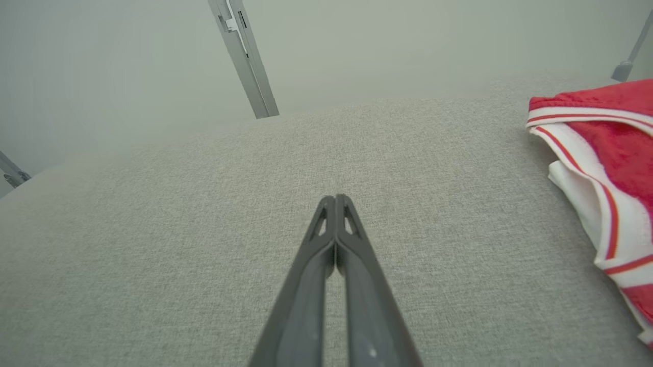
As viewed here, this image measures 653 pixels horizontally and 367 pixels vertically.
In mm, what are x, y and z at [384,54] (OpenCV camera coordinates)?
(148, -323, 631)

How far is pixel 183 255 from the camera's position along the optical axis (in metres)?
0.210

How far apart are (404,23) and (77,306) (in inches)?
28.70

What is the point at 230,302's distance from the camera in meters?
0.173

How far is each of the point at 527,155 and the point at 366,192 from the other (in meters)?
0.152

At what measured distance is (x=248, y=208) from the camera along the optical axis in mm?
237

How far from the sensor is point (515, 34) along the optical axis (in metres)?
0.591

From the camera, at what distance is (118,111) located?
743 millimetres

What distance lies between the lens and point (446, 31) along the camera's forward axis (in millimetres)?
594

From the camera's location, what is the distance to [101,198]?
1.019 ft

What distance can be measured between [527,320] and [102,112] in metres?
1.046

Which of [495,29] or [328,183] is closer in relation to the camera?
[328,183]

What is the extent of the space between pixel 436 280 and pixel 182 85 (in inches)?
30.84

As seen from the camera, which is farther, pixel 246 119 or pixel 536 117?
pixel 246 119

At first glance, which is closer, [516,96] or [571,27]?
[516,96]

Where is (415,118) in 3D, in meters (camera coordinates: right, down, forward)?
(0.111, -0.080, 0.311)

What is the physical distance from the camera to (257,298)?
0.172 meters

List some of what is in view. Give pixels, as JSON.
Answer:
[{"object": "garment", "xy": [619, 153]}]
